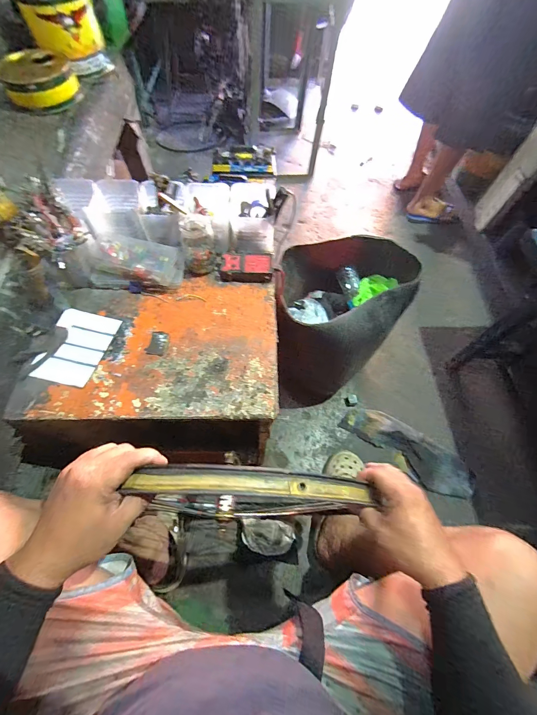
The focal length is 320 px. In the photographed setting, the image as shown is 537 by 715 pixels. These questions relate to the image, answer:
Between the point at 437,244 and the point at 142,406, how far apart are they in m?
1.565

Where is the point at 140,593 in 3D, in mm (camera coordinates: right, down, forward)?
(-183, 335, 450)

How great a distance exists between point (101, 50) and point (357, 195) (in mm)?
1132

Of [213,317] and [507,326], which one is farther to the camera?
[507,326]

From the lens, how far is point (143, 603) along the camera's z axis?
1.456 feet

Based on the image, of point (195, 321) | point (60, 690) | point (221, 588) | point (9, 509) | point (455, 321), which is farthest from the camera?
point (455, 321)

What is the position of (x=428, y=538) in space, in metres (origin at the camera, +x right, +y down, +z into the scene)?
(0.183, 0.207, 0.362)

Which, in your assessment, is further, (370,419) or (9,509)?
(370,419)

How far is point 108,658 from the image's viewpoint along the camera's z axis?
0.371 metres

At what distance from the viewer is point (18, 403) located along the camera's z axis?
1.736 feet

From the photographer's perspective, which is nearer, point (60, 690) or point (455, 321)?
point (60, 690)

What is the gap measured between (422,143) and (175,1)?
51.41 inches

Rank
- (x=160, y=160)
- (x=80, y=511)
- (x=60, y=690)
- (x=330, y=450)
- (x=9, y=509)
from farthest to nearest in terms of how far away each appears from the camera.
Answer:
(x=160, y=160), (x=330, y=450), (x=9, y=509), (x=60, y=690), (x=80, y=511)

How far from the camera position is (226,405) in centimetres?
52.7

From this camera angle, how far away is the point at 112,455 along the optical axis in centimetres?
33.4

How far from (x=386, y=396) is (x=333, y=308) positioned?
38.5 cm

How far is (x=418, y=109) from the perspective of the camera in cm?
133.7

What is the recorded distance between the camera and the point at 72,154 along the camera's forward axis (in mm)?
720

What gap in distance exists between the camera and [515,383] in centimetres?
106.8

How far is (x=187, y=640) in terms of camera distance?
16.69 inches

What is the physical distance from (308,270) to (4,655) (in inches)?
36.89

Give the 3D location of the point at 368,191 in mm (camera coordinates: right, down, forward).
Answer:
(493, -818, 1557)
